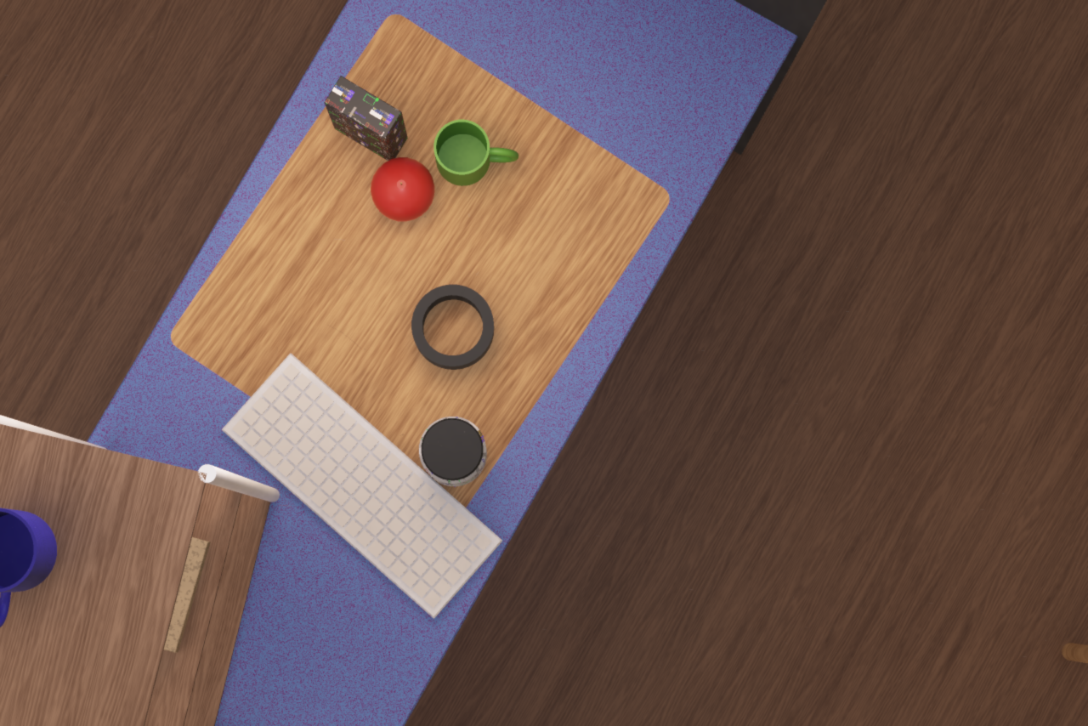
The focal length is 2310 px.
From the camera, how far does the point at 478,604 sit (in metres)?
3.732

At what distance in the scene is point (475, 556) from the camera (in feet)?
9.516

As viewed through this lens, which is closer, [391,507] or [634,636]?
[391,507]

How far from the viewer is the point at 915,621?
3.740 m

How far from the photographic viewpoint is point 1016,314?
378.8 centimetres

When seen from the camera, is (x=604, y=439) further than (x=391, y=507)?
Yes

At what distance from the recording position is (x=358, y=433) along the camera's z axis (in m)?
2.912

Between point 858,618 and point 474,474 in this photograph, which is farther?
point 858,618

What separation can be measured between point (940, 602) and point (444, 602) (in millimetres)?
1144

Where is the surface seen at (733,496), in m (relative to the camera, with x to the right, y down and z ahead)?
(0.307, 0.216, 3.754)

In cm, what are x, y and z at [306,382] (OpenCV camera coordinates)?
(-30.0, 2.5, 291.7)

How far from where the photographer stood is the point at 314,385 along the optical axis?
9.570 ft

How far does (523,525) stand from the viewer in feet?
12.285

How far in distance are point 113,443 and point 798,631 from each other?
1.297 metres

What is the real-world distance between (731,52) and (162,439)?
88.0cm

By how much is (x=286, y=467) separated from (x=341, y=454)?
2.76 inches

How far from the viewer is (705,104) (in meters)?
2.974
